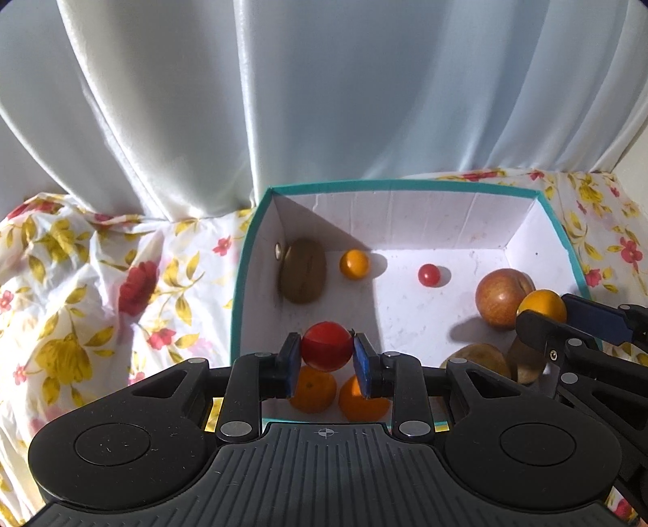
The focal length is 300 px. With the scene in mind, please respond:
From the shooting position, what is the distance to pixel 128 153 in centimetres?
27.6

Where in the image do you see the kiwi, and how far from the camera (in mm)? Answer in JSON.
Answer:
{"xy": [304, 277], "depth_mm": 305}

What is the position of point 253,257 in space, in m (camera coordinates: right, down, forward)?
(-0.060, -0.009, 0.254)

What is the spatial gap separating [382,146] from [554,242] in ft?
0.786

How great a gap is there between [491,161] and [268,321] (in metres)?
0.400

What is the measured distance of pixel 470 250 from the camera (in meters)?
0.346

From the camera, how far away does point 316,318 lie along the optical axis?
12.43 inches

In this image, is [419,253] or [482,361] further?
[419,253]

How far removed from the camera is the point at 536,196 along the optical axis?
0.257 m

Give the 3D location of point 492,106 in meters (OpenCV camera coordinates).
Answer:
(0.218, -0.209, 0.308)

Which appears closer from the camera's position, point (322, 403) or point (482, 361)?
point (482, 361)

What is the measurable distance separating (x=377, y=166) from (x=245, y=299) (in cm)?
27.0

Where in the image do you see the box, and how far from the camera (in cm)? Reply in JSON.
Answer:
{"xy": [405, 185], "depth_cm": 27.0}

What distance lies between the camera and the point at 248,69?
22.7 centimetres

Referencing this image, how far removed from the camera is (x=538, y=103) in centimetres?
29.7

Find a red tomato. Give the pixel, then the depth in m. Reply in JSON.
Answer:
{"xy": [326, 352], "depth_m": 0.127}

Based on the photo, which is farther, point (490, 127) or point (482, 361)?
point (490, 127)

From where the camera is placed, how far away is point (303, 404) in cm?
24.2

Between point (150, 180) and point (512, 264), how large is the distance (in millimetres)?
460

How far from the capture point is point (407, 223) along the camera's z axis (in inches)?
12.40
